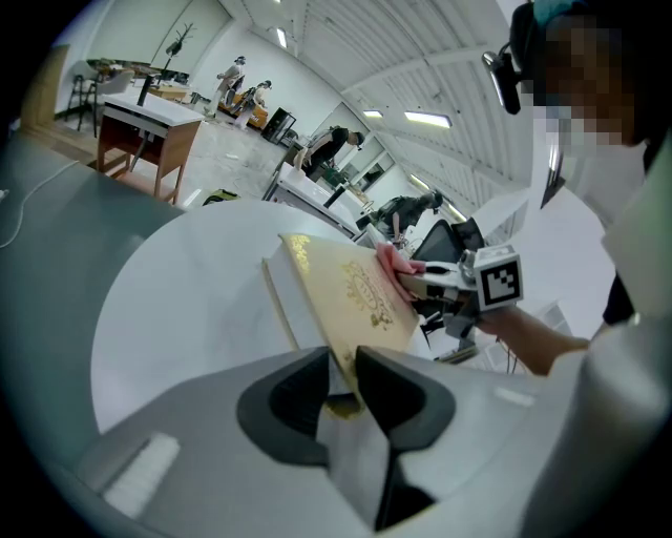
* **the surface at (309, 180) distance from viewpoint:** 116.3 cm
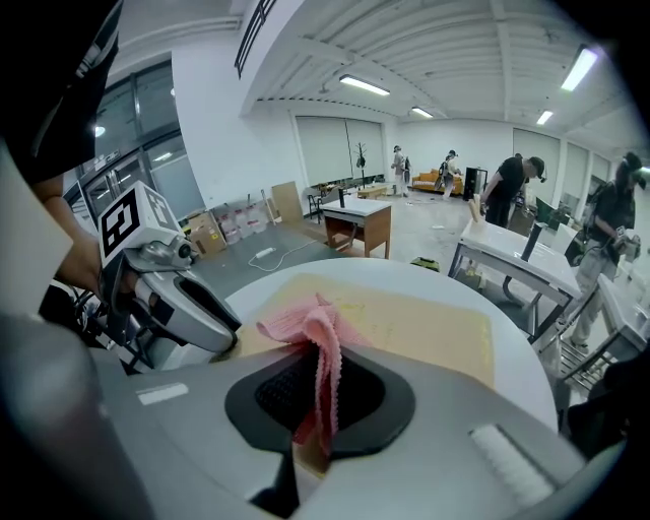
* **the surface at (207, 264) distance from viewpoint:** 208.9 cm
